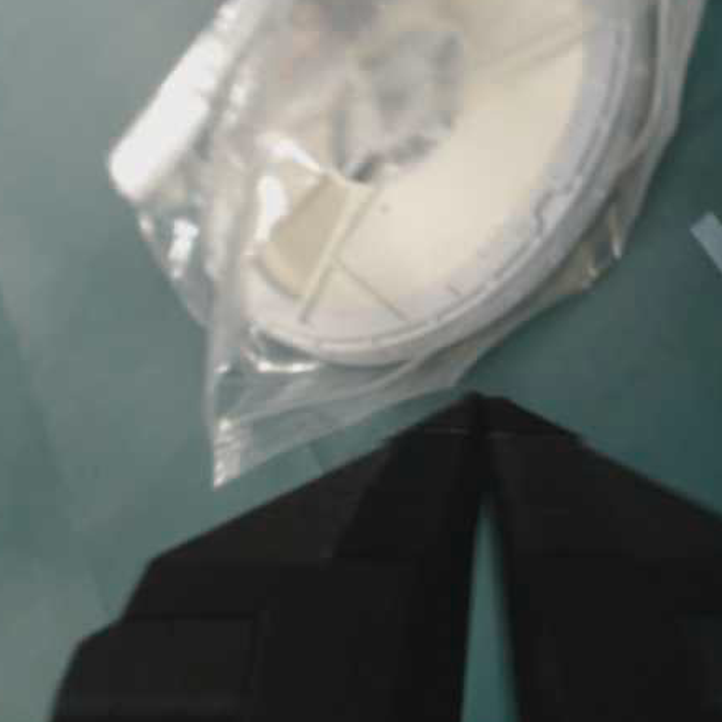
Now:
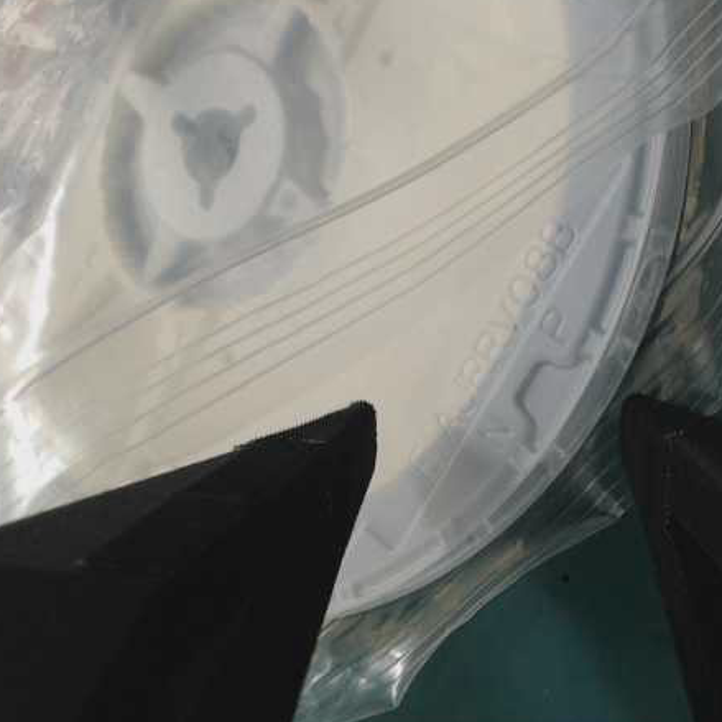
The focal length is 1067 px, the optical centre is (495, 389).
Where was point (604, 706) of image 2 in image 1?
[561, 372]
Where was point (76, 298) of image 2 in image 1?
[304, 187]
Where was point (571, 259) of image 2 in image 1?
[569, 140]
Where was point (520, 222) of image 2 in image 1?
[547, 126]
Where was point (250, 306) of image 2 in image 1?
[402, 181]
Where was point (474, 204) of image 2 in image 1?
[526, 119]
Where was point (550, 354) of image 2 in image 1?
[554, 188]
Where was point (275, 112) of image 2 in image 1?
[430, 81]
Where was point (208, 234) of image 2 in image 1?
[384, 146]
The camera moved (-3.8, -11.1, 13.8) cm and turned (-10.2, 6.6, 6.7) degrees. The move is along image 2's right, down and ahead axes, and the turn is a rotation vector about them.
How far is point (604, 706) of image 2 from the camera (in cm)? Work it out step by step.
Match in image 1: (561, 372)
Lens distortion: small
Without the rotation = (561, 372) rotated by (10.2, -6.6, -6.7) degrees = (424, 179)
Shift in y = 179 - 706 = -527 px
Pixels from centre = 179 - 389 = -210 px
Depth = (focal length × move down - pixels from centre × move ahead) / shift = (1067 × (-11.1) - (-210) × 13.8) / (-527) = (-11843.7 - (-2898)) / (-527) = -8945.7 / (-527) = 17.0 cm
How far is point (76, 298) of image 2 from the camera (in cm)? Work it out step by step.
Match in image 1: (304, 187)
Lens distortion: small
Without the rotation = (304, 187) rotated by (10.2, -6.6, -6.7) degrees = (124, 6)
Shift in y = 6 - 298 = -292 px
Pixels from centre = 6 - 389 = -383 px
Depth = (focal length × move down - pixels from centre × move ahead) / shift = (1067 × (-11.1) - (-383) × 13.8) / (-292) = (-11843.7 - (-5285.4)) / (-292) = -6558.3 / (-292) = 22.5 cm
